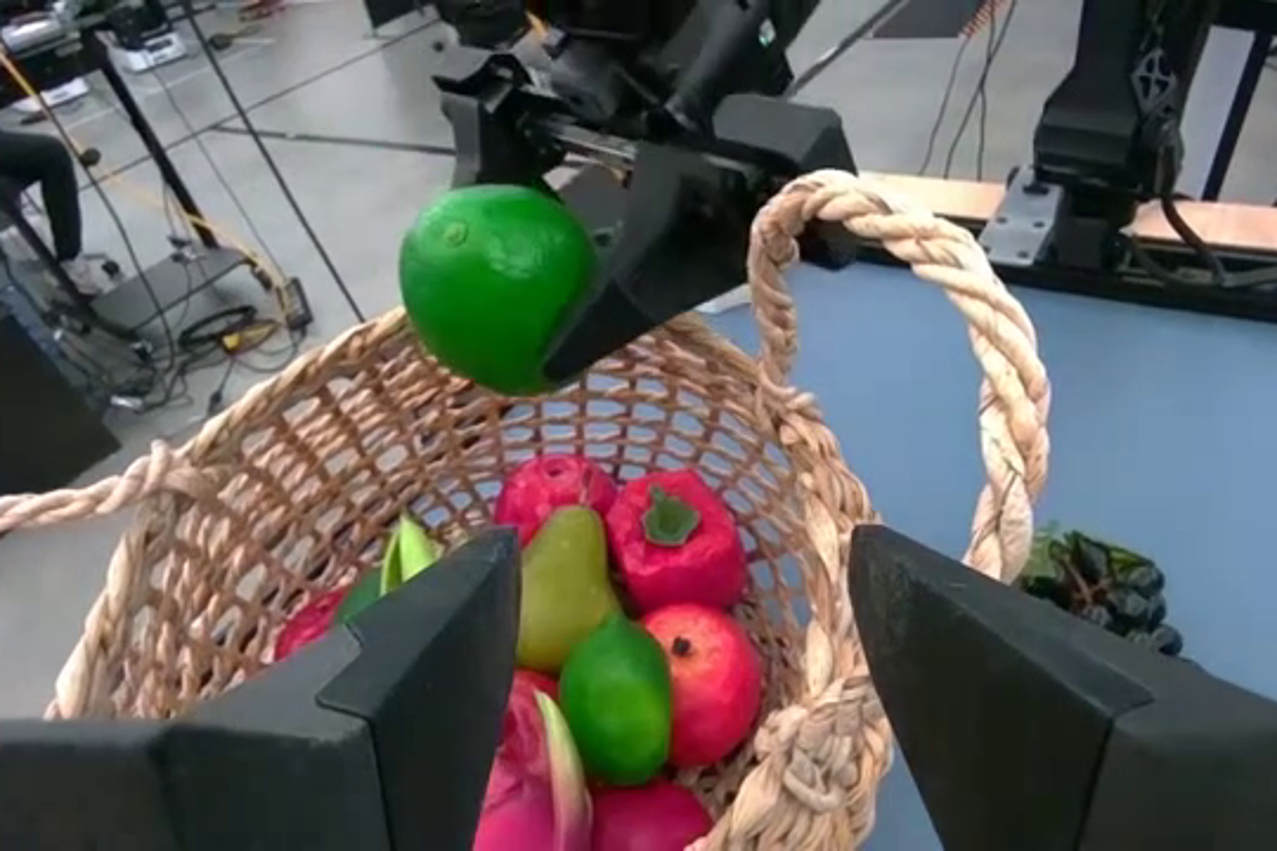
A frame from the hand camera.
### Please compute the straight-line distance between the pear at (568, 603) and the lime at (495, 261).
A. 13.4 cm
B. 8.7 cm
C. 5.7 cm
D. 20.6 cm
D

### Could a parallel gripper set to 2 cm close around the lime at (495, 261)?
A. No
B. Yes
A

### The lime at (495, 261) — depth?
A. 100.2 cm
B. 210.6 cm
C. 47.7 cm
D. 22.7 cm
D

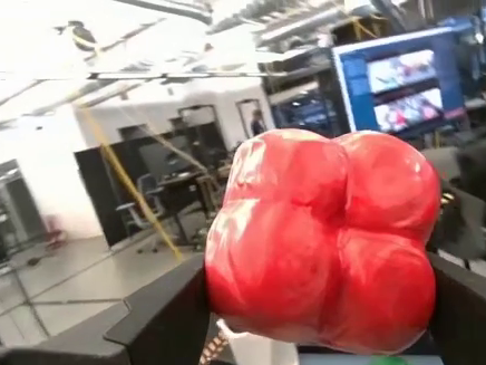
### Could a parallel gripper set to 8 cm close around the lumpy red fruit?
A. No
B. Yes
B

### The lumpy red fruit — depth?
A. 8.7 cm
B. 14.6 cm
A

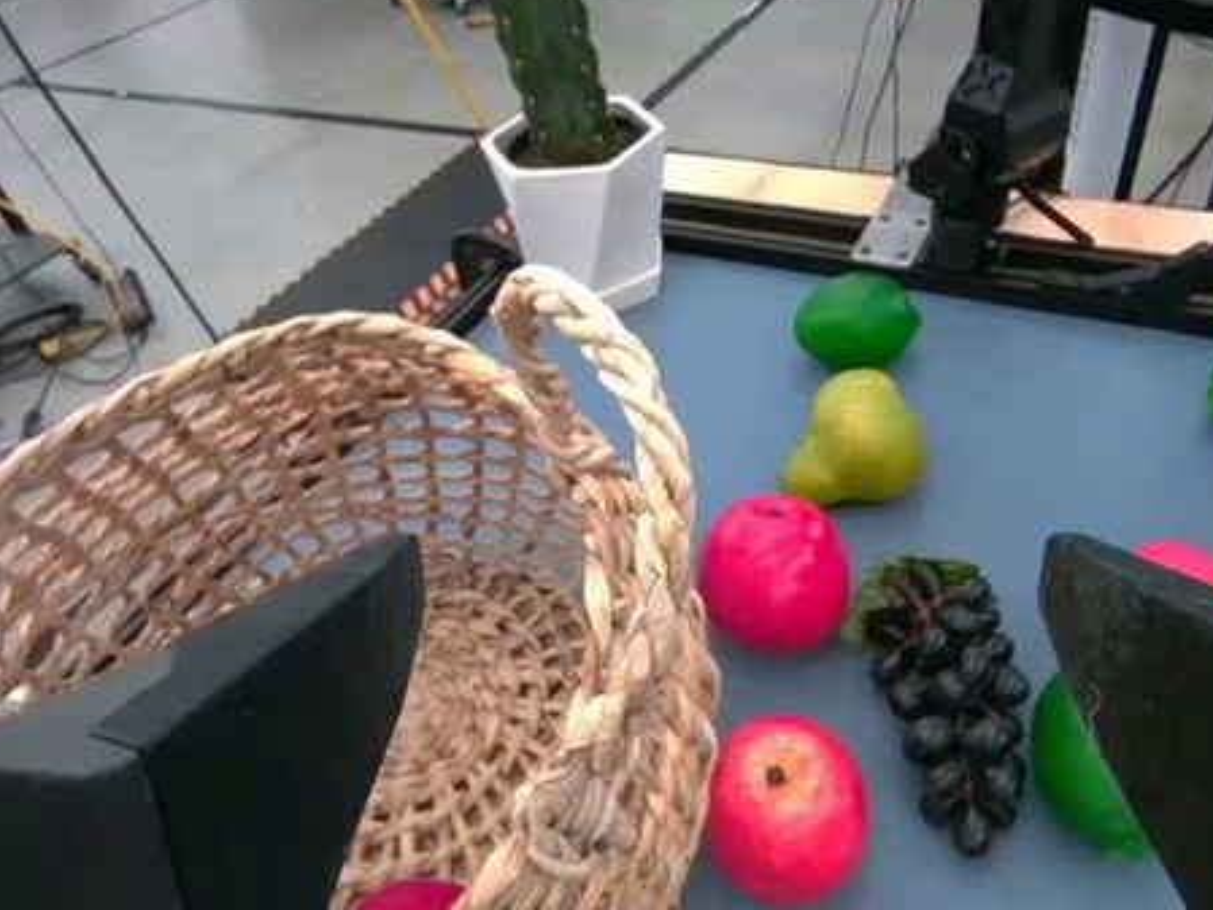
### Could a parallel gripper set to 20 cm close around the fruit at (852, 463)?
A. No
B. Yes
B

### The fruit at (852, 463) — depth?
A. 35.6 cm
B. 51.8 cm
B

